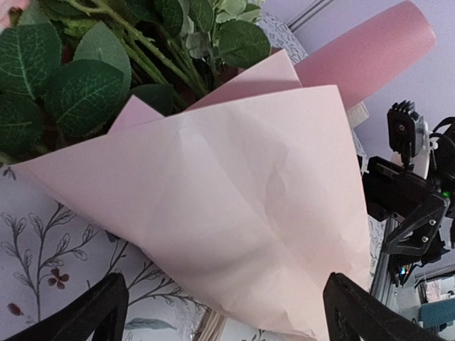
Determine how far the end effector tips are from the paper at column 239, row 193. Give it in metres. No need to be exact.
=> 0.04 metres
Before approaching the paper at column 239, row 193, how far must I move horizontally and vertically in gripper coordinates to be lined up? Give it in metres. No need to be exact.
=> right by 0.01 metres and up by 0.04 metres
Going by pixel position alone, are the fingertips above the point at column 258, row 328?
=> yes
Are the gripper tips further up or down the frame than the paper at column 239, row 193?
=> down
